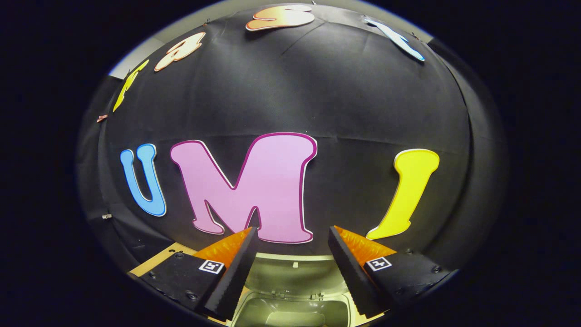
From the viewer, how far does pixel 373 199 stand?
27.2 centimetres

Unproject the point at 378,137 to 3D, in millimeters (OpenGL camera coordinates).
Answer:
(164, 66, -232)

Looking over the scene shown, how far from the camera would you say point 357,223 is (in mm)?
296

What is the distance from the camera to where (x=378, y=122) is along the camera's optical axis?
0.223 m

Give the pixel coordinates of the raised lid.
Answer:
[295,272]

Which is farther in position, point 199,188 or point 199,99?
point 199,188

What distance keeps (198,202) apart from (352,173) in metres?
0.369

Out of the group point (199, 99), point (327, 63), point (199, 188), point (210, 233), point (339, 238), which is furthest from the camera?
point (210, 233)

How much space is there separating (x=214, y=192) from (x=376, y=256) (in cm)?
32.3

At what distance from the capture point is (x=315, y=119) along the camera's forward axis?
0.777 ft

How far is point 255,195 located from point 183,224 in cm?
33.7

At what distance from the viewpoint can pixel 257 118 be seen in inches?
9.68

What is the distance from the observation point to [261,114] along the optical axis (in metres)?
0.244

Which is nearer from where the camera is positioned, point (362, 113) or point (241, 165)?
point (362, 113)

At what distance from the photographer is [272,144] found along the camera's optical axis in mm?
254

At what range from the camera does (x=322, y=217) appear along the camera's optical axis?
296 mm

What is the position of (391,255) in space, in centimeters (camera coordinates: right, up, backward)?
(6.7, -6.5, -6.1)

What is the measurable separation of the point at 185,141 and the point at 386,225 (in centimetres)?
54.6
